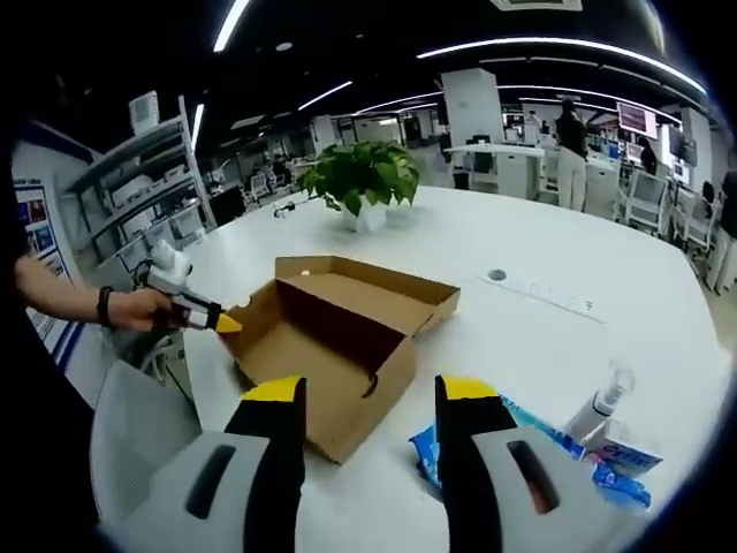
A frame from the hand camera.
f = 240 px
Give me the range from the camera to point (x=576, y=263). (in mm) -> 422 millimetres, roughly.
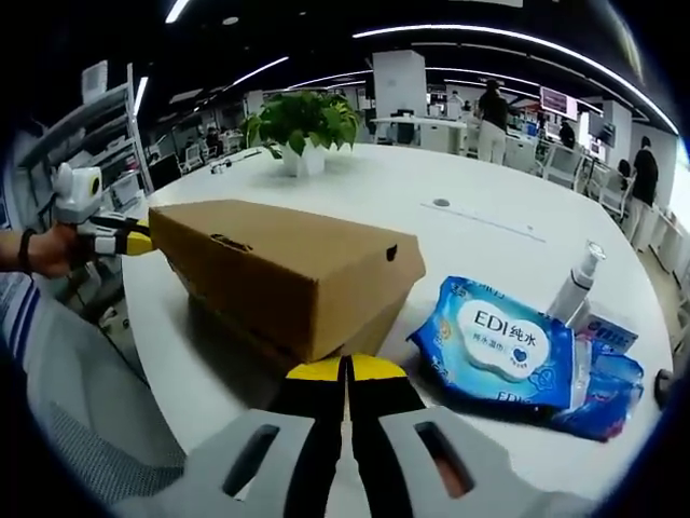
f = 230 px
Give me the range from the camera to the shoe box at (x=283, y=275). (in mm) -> 92 millimetres, roughly.
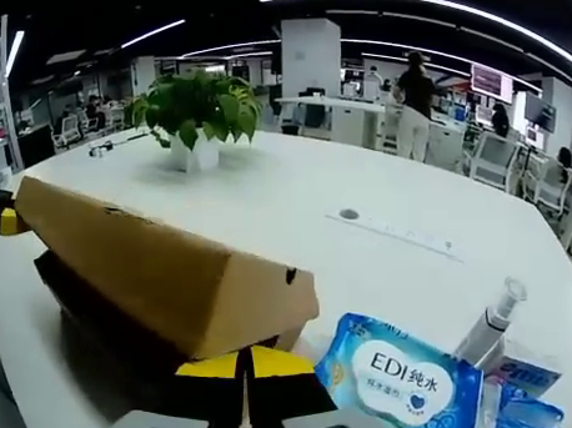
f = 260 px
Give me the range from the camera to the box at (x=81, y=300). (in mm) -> 179 millimetres, roughly.
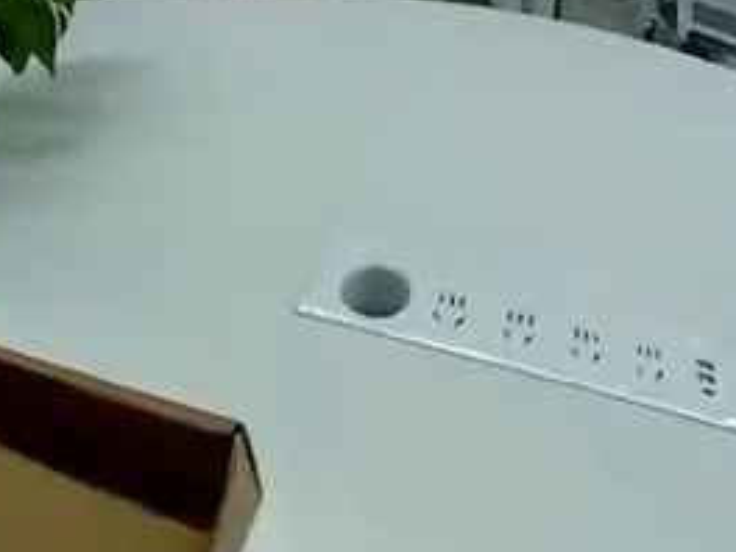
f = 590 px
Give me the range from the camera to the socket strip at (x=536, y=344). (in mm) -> 327 millimetres, roughly.
